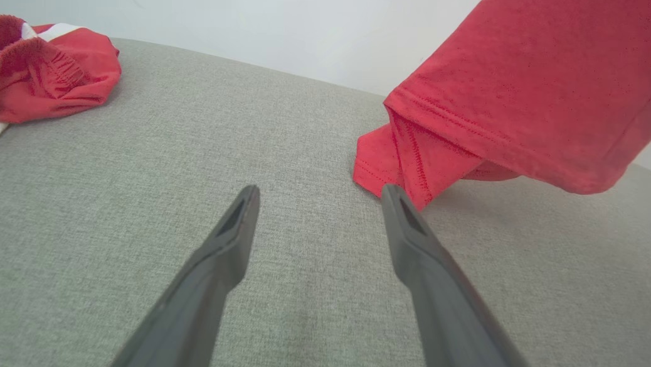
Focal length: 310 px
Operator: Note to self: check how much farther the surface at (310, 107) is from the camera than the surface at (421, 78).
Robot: 12.9 cm
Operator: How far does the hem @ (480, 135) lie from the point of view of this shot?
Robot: 19.7 cm
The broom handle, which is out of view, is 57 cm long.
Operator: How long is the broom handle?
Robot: The broom handle is 57 cm long.
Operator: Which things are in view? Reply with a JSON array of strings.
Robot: ["red cloth at the upper left", "red cloth at the upper right", "grey surface", "two gripper fingers", "pale background"]
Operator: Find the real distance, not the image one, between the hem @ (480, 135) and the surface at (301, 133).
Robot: 15.4 cm
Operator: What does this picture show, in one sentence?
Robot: Two dark gripper fingers point over a grey fabric-like surface, with red cloth at the upper left and more red cloth at the upper right, in front of a pale background.
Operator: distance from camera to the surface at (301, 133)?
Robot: 29.0 cm
